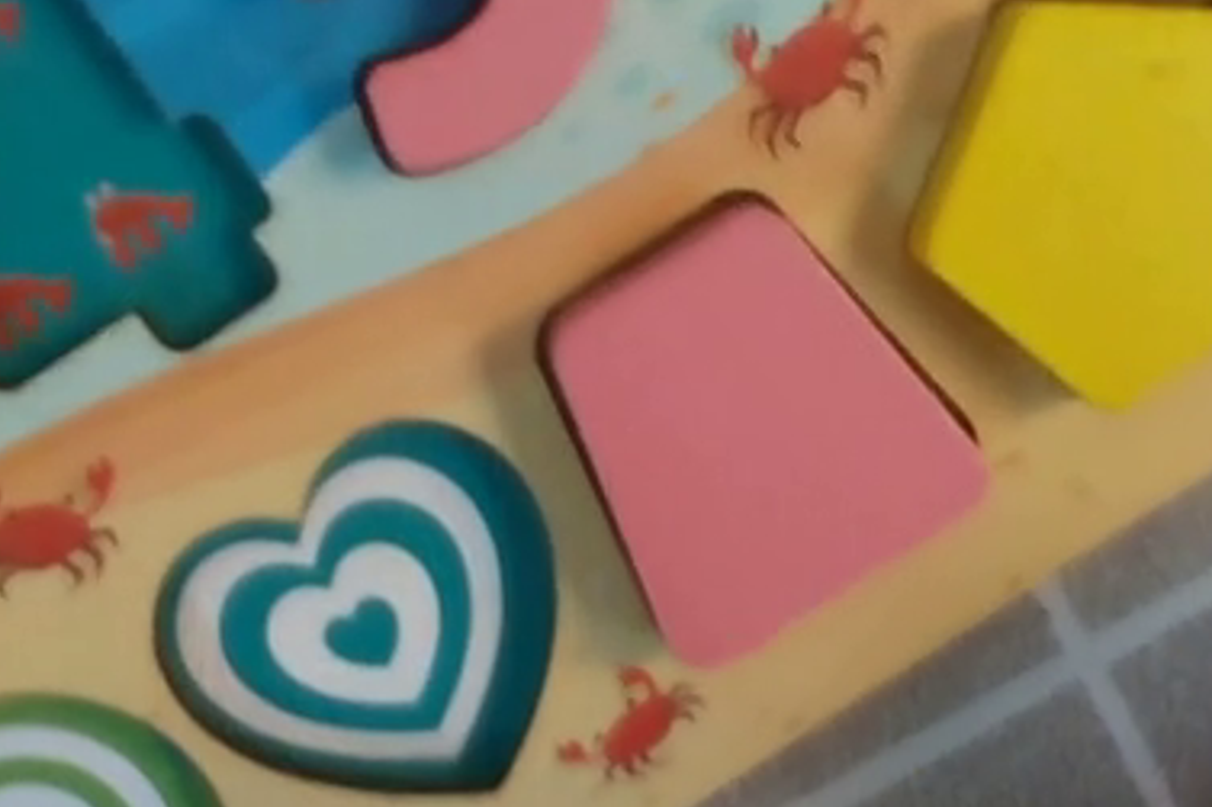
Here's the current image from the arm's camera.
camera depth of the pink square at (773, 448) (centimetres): 17
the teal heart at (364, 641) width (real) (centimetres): 4
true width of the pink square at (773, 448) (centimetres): 3
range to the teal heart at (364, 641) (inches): 7
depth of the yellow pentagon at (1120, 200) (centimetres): 17
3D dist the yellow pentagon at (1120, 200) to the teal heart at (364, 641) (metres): 0.08
